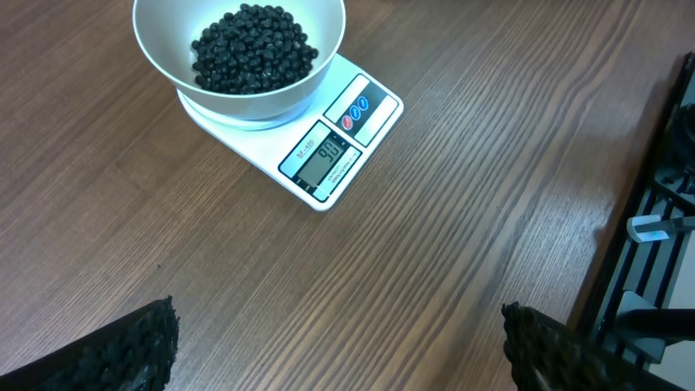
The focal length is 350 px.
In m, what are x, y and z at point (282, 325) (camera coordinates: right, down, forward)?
(-0.057, 0.113, 0.308)

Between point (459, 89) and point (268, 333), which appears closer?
point (268, 333)

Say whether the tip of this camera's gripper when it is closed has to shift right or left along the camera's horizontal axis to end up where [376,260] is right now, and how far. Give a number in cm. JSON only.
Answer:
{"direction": "right", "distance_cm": 2.8}

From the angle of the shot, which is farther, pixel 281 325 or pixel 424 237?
pixel 424 237

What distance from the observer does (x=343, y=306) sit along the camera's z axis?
319mm

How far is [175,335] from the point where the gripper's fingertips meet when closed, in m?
0.047

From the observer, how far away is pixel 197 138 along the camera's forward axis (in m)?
0.352

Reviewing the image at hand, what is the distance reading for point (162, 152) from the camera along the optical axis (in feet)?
1.126

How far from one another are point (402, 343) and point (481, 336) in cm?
7.7

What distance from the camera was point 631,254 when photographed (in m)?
0.351

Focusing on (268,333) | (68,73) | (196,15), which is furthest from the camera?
(68,73)

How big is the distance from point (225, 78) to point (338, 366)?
0.901 feet

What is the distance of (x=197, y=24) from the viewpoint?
332mm

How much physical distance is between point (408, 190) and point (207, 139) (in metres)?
0.210

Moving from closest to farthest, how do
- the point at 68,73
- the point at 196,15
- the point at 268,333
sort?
the point at 268,333, the point at 196,15, the point at 68,73

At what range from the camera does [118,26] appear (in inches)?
15.04

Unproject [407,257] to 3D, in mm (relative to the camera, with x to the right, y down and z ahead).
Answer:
(58, 59, 341)

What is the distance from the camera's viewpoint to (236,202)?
336 millimetres

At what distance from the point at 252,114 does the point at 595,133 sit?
0.396m

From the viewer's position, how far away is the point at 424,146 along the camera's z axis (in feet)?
1.250

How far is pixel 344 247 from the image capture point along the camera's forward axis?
0.336m

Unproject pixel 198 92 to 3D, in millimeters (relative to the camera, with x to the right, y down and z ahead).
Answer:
(-109, -75, 255)

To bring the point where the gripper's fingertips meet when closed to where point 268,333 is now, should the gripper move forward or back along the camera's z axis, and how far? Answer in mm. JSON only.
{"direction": "forward", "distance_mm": 209}

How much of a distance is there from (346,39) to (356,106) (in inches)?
4.21

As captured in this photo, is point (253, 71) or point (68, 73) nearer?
point (253, 71)

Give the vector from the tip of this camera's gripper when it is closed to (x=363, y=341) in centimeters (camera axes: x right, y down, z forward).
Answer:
(1.4, 9.5, 21.7)

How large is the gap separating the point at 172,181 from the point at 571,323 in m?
0.412
